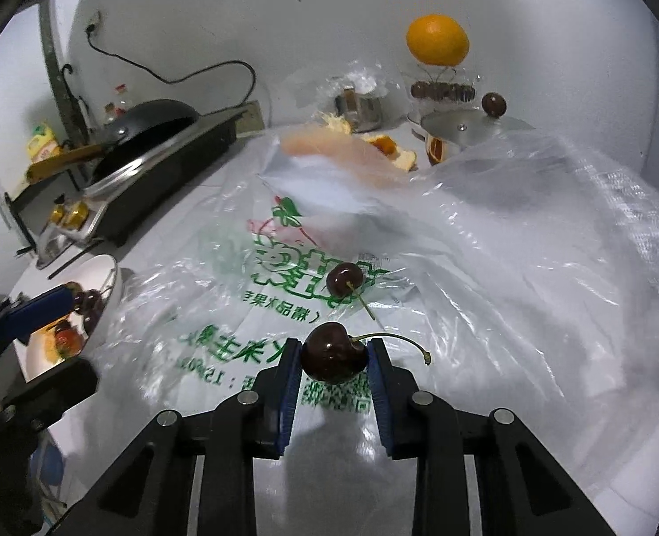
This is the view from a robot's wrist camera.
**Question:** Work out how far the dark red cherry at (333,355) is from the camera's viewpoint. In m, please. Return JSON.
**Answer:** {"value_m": 0.107}

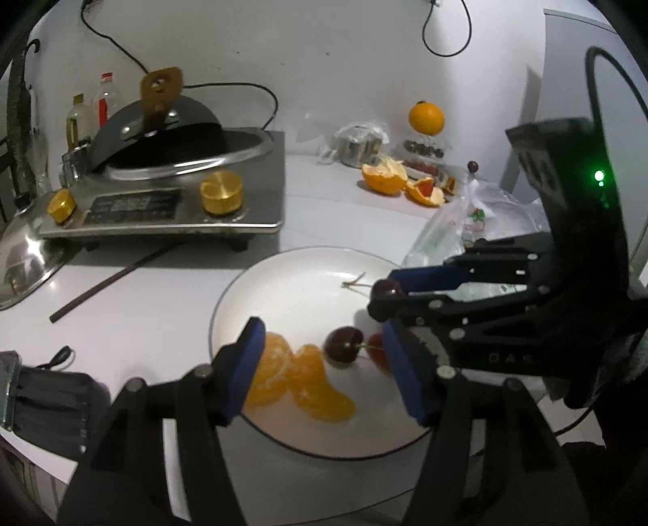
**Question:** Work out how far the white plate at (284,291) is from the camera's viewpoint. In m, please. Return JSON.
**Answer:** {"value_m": 0.213}

